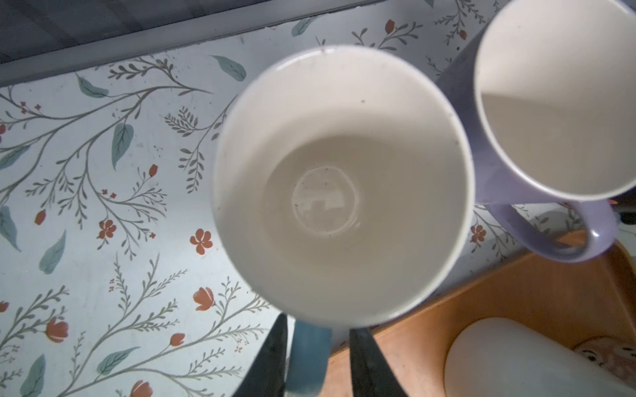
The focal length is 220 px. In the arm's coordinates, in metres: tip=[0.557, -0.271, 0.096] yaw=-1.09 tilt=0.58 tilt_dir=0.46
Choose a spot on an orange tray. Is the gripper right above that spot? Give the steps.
Orange tray: pixel (575, 302)
Going straight down, the gripper lands at: (316, 327)
Error right in the picture ≈ 0.198 m
Error up in the picture ≈ -0.015 m, ignoring height (the point only appears above the landing spot because of the viewpoint)
Picture right, in the arm's axes = (cos(yaw), sin(yaw)) = (cos(-1.09), sin(-1.09)) = (0.462, -0.887)
Picture up, in the arm's axes = (-sin(yaw), cos(yaw)) = (0.887, 0.462)
Move = error right * picture right + error up * picture up = 0.198 * (0.462, -0.887) + (-0.015) * (0.887, 0.462) = (0.078, -0.183) m
Target = tip + move = (0.557, -0.271) + (0.078, -0.183) = (0.635, -0.454) m
Distance to move = sqrt(0.078^2 + (-0.183)^2) = 0.199 m
Lined up (within 0.02 m)? 0.199 >= 0.02, so no
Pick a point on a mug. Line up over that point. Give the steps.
Mug: pixel (537, 86)
Going straight down, the gripper lands at: (316, 327)
Error right in the picture ≈ 0.125 m
Error up in the picture ≈ 0.112 m
Picture right, in the arm's axes = (cos(yaw), sin(yaw)) = (cos(-1.09), sin(-1.09)) = (0.462, -0.887)
Picture up, in the arm's axes = (-sin(yaw), cos(yaw)) = (0.887, 0.462)
Move = error right * picture right + error up * picture up = 0.125 * (0.462, -0.887) + 0.112 * (0.887, 0.462) = (0.157, -0.059) m
Target = tip + move = (0.557, -0.271) + (0.157, -0.059) = (0.714, -0.330) m
Distance to move = sqrt(0.157^2 + (-0.059)^2) = 0.168 m
Already lined up (within 0.02 m)? 0.168 >= 0.02, so no
